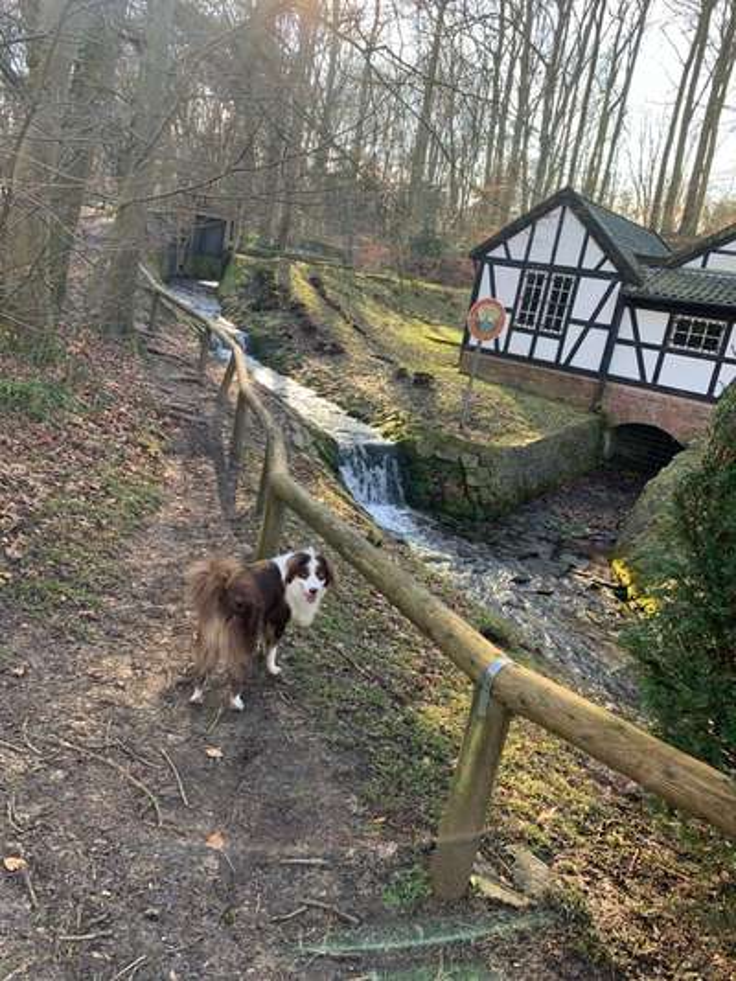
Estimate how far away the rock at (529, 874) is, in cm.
349.6
